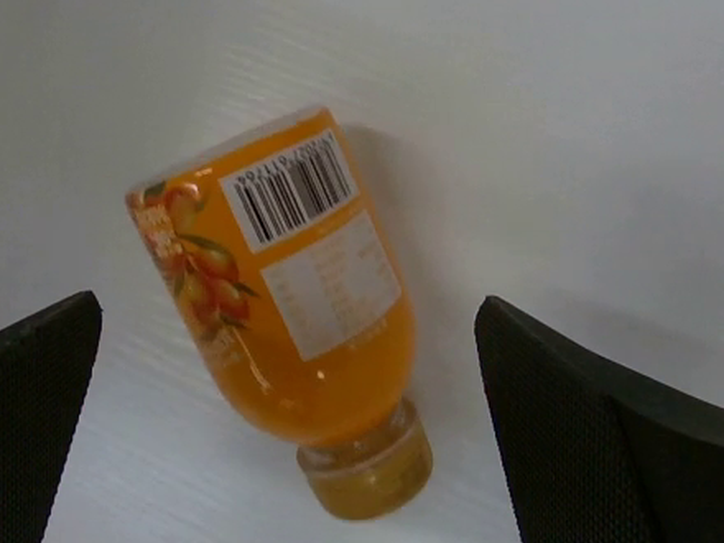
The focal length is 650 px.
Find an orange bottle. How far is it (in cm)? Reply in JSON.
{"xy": [269, 247], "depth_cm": 15.3}
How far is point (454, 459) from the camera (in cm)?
21.8
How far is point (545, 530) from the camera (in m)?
0.102
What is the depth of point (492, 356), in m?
0.133
